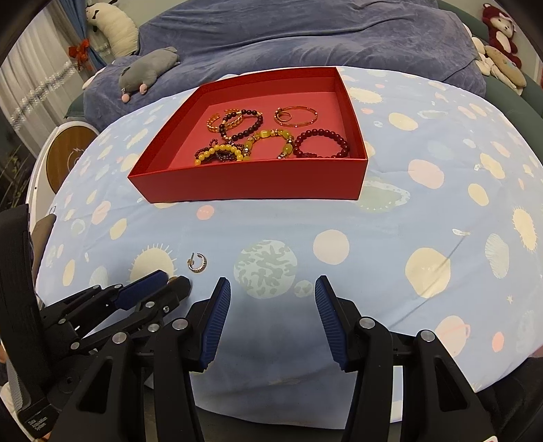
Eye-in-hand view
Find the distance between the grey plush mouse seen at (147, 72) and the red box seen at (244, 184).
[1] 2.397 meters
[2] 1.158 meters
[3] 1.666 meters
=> 2
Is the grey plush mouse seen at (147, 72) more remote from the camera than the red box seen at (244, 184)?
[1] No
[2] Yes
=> 2
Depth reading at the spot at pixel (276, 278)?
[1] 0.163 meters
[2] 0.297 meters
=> 1
